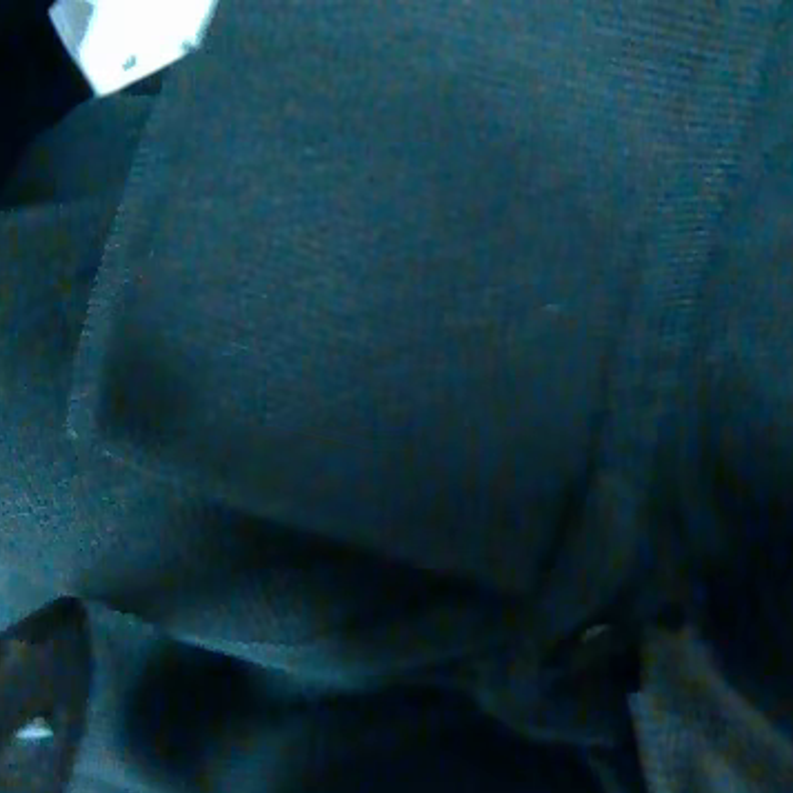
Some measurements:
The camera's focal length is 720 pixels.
> How far forward must the end effector still travel before its fingertips draw level with the dark cloth near <396, 334>? [millimetres] No need to be exact. Spell it out.
Eleven millimetres
> What's the sideways correction so the jaws line up with the dark cloth near <396, 334>? [millimetres] No need to be exact. Spell it out.
Right four millimetres
> To center the gripper's aim on the dark cloth near <396, 334>, which vertical direction in the camera picture?
Up
